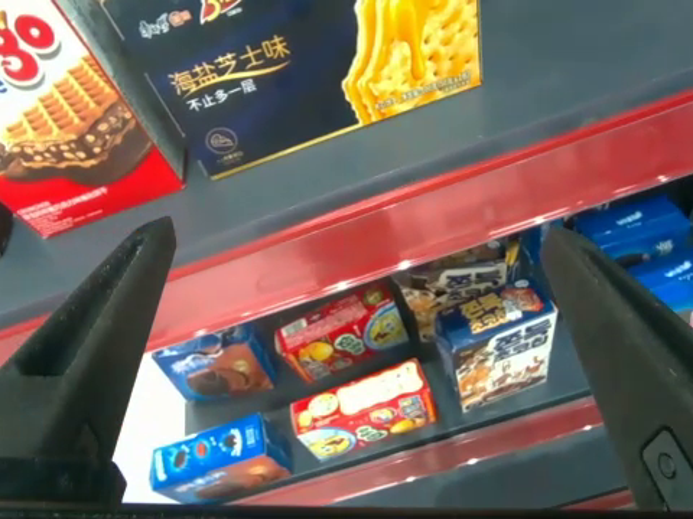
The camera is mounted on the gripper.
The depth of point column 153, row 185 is 0.253 metres.
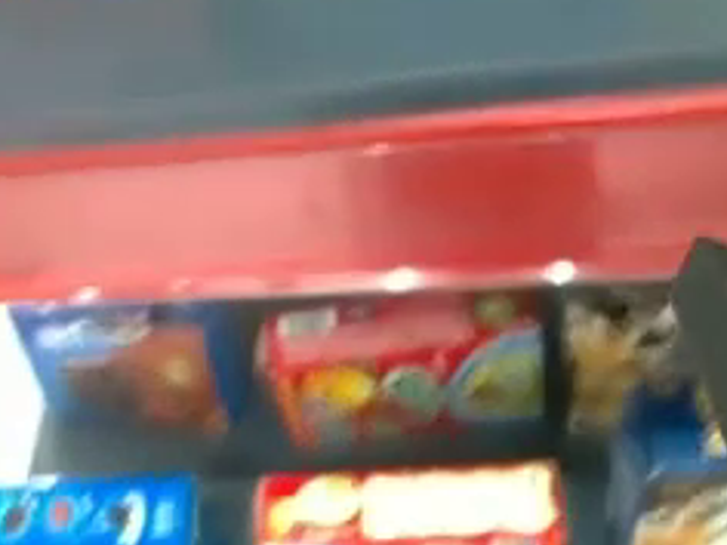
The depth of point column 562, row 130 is 0.213 metres.
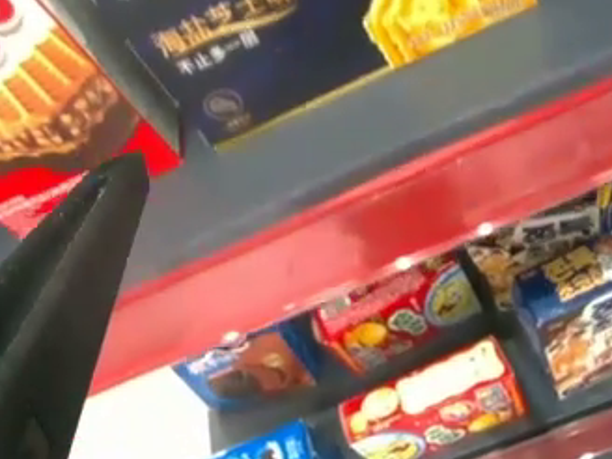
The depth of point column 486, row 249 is 0.526 metres.
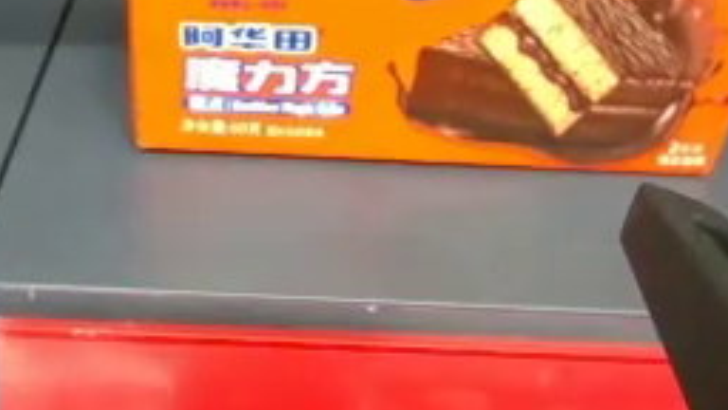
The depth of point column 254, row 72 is 0.270 metres.
